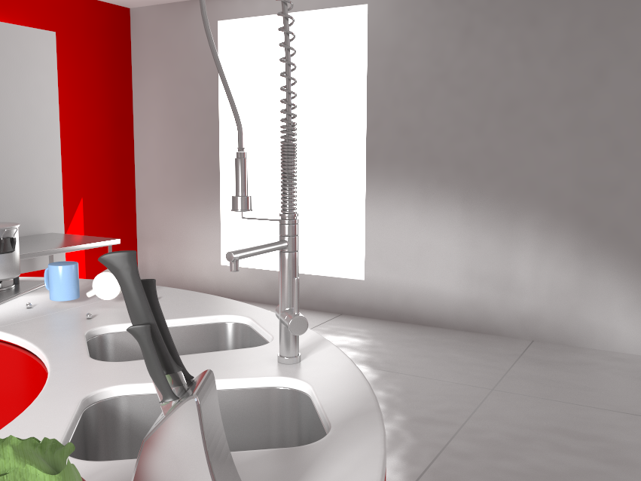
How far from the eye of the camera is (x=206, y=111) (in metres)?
5.82

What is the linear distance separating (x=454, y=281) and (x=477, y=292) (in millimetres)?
187

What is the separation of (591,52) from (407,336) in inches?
88.6

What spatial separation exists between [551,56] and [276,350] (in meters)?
3.65

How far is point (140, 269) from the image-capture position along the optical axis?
6.41 metres

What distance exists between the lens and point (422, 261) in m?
5.01

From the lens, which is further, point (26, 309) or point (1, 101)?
point (1, 101)

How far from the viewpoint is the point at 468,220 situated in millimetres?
4807

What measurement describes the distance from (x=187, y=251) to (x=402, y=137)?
2314mm

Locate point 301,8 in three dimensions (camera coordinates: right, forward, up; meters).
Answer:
(-0.15, 5.25, 1.83)

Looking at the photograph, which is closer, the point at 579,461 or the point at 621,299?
the point at 579,461

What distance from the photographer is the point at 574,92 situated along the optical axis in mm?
4367

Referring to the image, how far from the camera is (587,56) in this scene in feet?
14.1

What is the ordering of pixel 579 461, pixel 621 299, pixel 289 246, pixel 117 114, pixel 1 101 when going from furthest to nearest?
pixel 117 114 > pixel 1 101 > pixel 621 299 > pixel 579 461 > pixel 289 246

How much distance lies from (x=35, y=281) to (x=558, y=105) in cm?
351

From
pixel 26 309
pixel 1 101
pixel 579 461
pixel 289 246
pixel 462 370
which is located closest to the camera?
pixel 289 246

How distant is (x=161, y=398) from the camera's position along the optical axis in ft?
2.50

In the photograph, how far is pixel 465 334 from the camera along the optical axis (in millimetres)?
4835

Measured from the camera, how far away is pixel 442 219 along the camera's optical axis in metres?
4.90

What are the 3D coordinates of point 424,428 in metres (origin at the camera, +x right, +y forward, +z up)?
(0.50, 3.20, -0.90)

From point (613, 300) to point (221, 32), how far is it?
3758 millimetres

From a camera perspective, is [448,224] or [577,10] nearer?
[577,10]

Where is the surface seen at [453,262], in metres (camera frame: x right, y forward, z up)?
(0.98, 4.90, -0.16)
